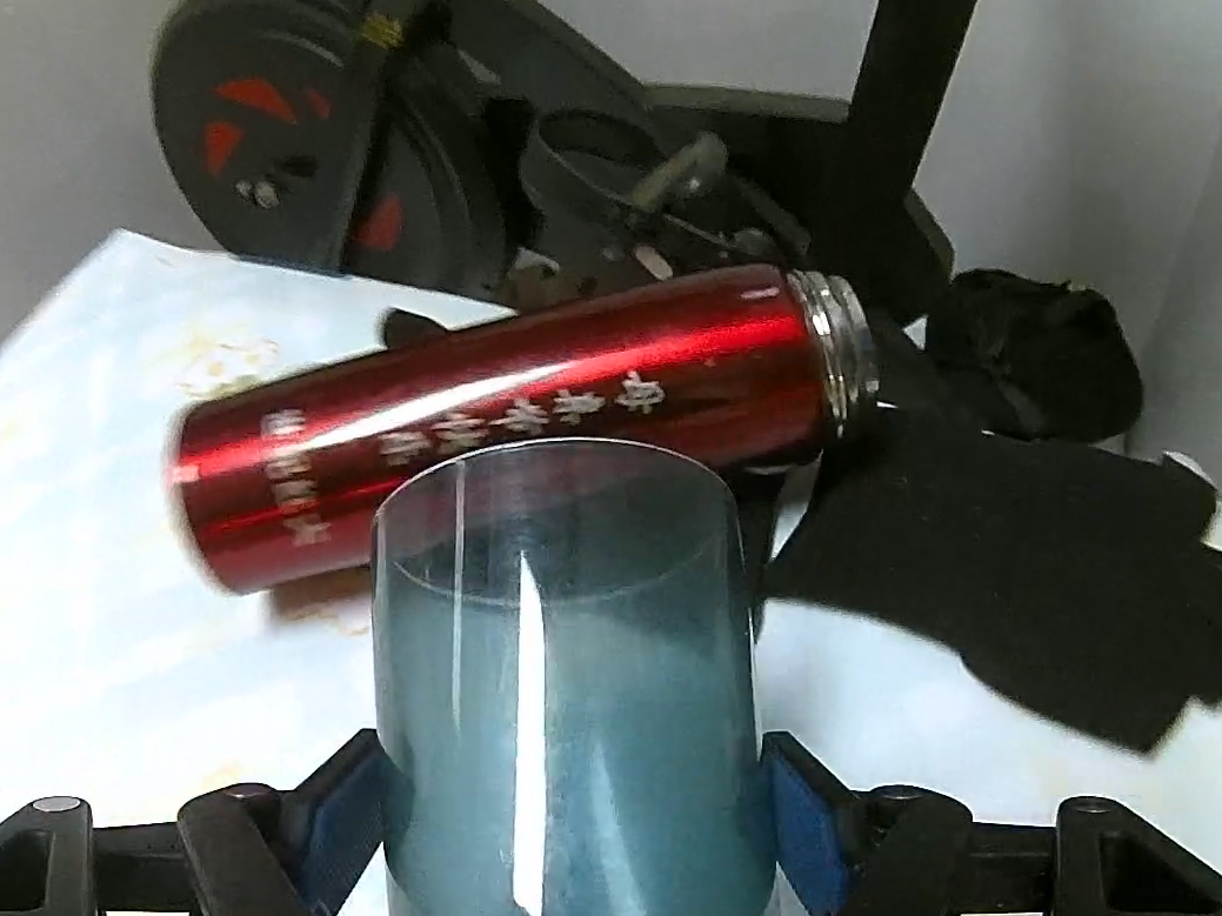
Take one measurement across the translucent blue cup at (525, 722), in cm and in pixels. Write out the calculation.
True size ≈ 5.5 cm
Edges: (379, 730), (754, 710)
Apparent size = sqrt((754 - 379)^2 + (730 - 710)^2) = 376 px
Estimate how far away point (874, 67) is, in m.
0.520
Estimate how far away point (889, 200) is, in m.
0.601
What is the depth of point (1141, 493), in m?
0.233
